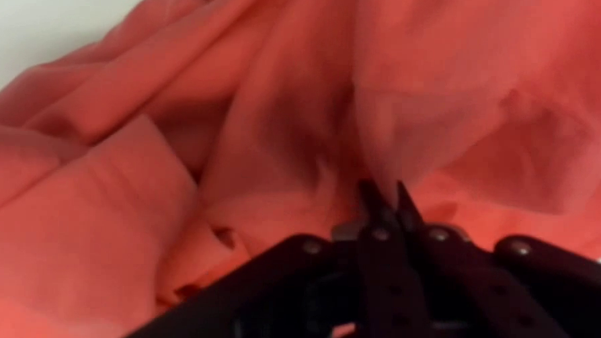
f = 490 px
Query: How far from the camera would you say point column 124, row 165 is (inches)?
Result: 6.6in.
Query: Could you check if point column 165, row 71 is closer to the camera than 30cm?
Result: Yes.
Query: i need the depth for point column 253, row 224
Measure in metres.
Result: 0.182m.
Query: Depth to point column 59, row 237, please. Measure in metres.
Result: 0.168m.
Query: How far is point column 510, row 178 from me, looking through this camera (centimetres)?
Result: 19.5cm.
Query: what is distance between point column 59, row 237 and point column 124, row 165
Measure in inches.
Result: 1.3in.
